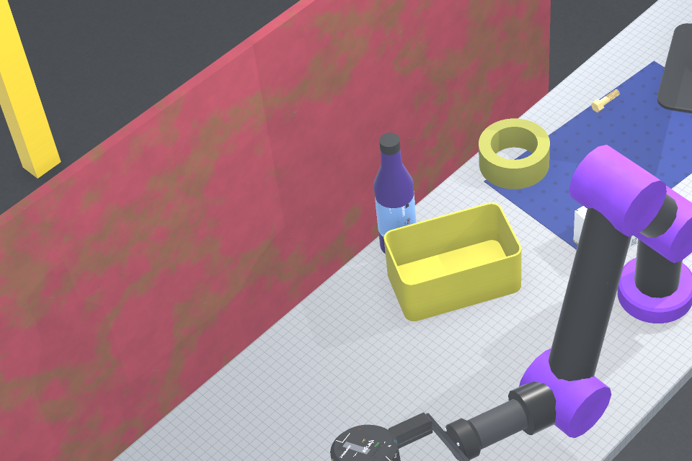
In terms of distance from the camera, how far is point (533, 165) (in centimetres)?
233.0

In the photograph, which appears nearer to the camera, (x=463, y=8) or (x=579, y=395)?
(x=579, y=395)

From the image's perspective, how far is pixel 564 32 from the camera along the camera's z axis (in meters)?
3.701

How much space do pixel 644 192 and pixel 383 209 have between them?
1.556ft

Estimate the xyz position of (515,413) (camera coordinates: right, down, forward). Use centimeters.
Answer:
(22.7, 24.6, 195.4)

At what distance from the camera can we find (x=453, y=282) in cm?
215.8

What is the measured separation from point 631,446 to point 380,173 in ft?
3.280

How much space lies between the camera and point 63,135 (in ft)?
11.834

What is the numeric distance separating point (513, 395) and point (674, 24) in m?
0.926

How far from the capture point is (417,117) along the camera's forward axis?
2896 millimetres

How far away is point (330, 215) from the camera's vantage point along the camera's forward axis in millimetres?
2840

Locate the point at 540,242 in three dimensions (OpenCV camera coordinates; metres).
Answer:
(0.305, 0.019, 2.283)

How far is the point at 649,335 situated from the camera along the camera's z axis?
2145mm

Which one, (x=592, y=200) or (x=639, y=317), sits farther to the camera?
(x=639, y=317)

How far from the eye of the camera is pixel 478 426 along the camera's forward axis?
6.369ft

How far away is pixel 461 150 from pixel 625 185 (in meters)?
1.233

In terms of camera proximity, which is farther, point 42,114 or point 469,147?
point 42,114

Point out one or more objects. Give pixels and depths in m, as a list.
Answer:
- bottle [393,189]: 2.178 m
- bolt [604,101]: 2.459 m
